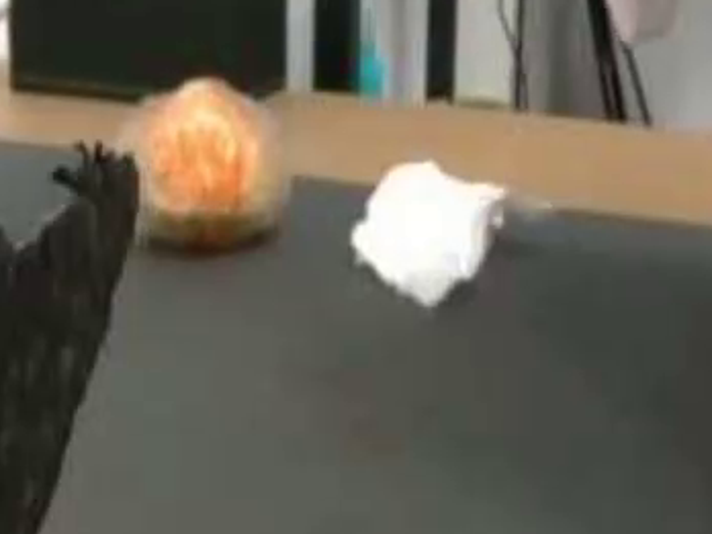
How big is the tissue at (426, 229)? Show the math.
Actual span: about 6.5 cm
Edge pixels: (394, 289), (456, 176)
Span in the image = sqrt((456 - 394)^2 + (289 - 176)^2) = 129 px
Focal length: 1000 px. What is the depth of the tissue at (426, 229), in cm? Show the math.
Distance = focal length * actual span / span in the image = 1000 * 6.5 / 129 = 50.4 cm
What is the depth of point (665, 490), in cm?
32.8
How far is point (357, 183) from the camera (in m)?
0.652
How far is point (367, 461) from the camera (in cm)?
33.5
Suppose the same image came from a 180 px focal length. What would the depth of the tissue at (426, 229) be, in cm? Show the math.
Distance = focal length * actual span / span in the image = 180 * 6.5 / 129 = 9.1 cm
